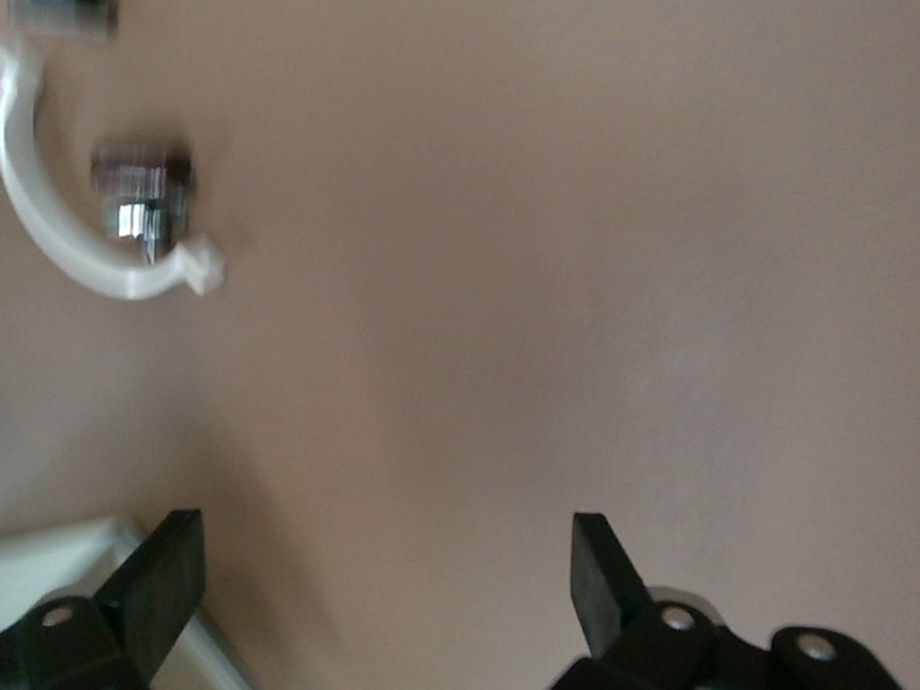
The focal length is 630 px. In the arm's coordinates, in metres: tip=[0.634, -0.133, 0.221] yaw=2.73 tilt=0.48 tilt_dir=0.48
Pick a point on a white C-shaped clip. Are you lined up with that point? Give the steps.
White C-shaped clip: at (73, 246)
Spot straight below the gripper: (530, 248)
Offset right in the picture ≈ -0.328 m
Offset up in the picture ≈ -0.023 m
Picture right, in the arm's axes = (cos(yaw), sin(yaw)) = (cos(2.73), sin(2.73)) = (-0.916, 0.400)
Picture up, in the arm's axes = (-sin(yaw), cos(yaw)) = (-0.400, -0.916)
Move = offset right × picture right + offset up × picture up = -0.328 × (-0.916, 0.400) + (-0.023) × (-0.400, -0.916) = (0.310, -0.110) m
Goal = tip + move = (0.634, -0.133) + (0.310, -0.110) = (0.944, -0.243) m
Length of the move = √(0.310² + (-0.110)²) = 0.329 m
Lined up (within 0.02 m)? 0.329 ≥ 0.02, so no
